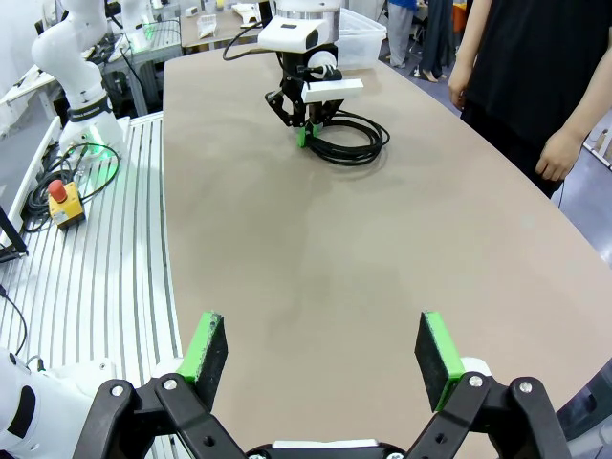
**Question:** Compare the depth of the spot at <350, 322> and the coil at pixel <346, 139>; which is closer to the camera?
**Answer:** The spot at <350, 322>

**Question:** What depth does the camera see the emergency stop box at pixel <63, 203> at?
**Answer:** 62.8 cm

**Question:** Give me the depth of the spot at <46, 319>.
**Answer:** 50.2 cm

